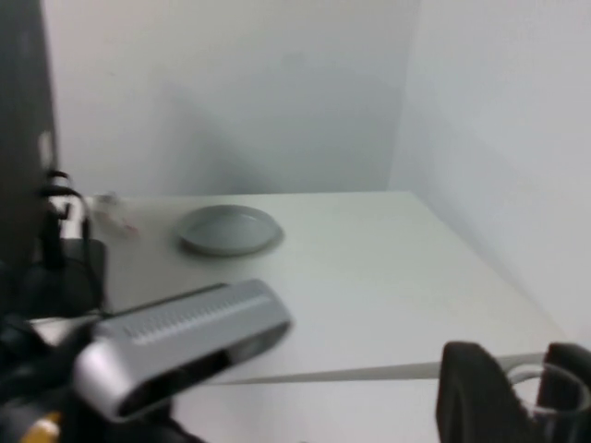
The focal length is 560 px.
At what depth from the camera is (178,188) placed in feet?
3.578

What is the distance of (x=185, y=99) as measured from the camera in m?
1.010

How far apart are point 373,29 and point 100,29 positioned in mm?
475

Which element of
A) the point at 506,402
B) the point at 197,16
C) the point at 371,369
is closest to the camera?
the point at 506,402

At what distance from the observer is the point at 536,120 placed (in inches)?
28.06

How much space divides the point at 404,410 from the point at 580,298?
24.9cm

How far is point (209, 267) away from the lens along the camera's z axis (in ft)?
2.623

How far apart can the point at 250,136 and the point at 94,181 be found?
0.303 meters

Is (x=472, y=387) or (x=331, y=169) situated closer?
(x=472, y=387)

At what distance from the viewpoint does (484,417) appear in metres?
0.084

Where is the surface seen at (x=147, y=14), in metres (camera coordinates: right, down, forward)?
(-0.232, -0.355, 0.931)

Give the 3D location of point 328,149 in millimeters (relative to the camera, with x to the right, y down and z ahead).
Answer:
(81, -158, 1115)

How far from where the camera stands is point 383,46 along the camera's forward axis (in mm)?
1039

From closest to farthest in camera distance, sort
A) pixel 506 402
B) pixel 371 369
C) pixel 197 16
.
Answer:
pixel 506 402
pixel 371 369
pixel 197 16

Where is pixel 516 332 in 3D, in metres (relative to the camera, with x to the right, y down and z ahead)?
(0.292, 0.134, 0.717)

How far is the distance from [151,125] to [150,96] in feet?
0.177

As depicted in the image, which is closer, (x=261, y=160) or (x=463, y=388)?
(x=463, y=388)

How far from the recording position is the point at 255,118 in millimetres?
1054

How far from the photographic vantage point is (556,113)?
67.4 cm

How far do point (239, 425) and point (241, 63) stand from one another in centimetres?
66.5

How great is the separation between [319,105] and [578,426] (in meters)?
1.004

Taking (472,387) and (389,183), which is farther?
(389,183)

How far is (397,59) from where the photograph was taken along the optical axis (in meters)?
1.056
